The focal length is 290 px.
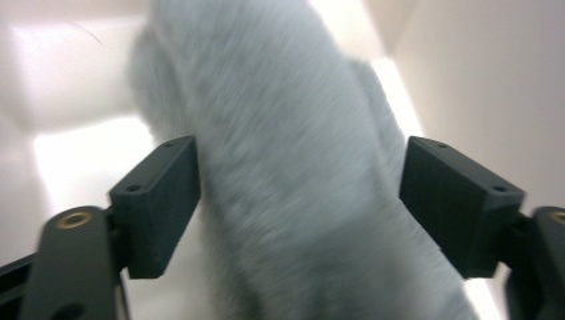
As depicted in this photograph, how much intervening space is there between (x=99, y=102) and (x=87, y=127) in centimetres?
1.4

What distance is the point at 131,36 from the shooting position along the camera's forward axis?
0.150m

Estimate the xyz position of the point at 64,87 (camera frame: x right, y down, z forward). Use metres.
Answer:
(-0.103, -0.034, 0.135)

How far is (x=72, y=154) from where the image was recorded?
12.9cm

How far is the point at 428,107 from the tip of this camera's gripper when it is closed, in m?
0.132

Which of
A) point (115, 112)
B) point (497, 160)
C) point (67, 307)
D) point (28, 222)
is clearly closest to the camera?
point (67, 307)

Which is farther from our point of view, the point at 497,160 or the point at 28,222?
the point at 497,160

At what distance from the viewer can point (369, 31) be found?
0.674 ft

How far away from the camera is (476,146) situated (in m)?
0.195

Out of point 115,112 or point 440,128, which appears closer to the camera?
point 115,112

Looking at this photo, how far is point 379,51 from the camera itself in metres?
0.203

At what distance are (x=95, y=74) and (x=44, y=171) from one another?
5.1cm

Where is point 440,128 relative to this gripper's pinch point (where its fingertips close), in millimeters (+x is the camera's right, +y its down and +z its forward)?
(100, -28, 87)

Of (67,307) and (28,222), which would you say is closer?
(67,307)

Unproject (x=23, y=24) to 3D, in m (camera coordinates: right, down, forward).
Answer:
(-0.124, -0.065, 0.138)

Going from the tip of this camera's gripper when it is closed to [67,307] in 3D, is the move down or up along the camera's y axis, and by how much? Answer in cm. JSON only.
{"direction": "down", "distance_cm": 1.8}

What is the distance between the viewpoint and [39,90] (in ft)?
0.434

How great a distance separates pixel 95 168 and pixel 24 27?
0.258ft

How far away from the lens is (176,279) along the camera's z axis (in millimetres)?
134

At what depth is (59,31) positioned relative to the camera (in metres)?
0.142

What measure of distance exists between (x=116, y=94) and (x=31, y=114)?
0.118 feet

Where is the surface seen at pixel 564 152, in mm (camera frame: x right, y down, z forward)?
(155, -4, 157)

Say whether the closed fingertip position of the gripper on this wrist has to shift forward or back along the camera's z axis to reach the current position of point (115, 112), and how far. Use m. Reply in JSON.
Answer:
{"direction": "forward", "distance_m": 0.026}

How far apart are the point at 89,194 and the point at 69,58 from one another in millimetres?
69

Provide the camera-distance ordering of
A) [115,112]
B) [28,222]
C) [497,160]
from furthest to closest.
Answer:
[497,160]
[115,112]
[28,222]

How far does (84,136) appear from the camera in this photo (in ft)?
0.432

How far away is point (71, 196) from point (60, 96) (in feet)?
0.158
